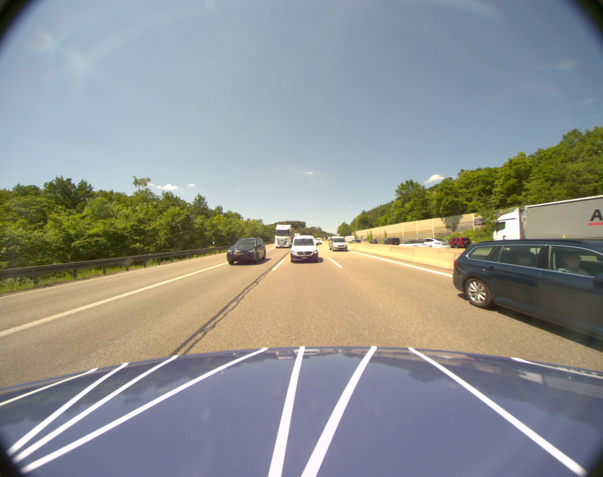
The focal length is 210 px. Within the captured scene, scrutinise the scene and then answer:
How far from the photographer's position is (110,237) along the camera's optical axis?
16.4m

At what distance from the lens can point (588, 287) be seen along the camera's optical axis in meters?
2.73

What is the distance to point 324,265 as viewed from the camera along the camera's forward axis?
1289 centimetres

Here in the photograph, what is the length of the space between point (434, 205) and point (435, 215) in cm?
458

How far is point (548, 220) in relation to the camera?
15874 mm

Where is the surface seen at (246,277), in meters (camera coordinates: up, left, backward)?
(-1.63, 2.52, -9.43)

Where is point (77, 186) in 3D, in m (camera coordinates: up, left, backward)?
(10.39, 43.18, -40.53)

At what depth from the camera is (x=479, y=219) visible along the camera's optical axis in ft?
141

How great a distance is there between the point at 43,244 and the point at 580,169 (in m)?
56.2

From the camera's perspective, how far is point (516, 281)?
11.5 ft

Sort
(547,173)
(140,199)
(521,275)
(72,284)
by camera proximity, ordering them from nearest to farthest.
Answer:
(521,275) < (72,284) < (140,199) < (547,173)

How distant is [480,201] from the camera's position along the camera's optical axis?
138ft

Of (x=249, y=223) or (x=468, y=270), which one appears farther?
(x=249, y=223)

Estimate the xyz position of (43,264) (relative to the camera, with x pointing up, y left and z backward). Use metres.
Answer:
(-1.51, 16.54, -13.53)

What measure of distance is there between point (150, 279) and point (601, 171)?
51060 millimetres

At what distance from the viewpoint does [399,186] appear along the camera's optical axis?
6423cm

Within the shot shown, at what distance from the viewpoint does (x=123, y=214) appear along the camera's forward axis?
20221 mm

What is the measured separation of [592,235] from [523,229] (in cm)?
398

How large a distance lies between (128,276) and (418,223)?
58.4 m

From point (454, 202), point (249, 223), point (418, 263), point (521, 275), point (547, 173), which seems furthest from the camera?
point (249, 223)

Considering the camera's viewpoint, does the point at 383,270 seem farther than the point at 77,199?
No

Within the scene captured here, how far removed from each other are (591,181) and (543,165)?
726 cm
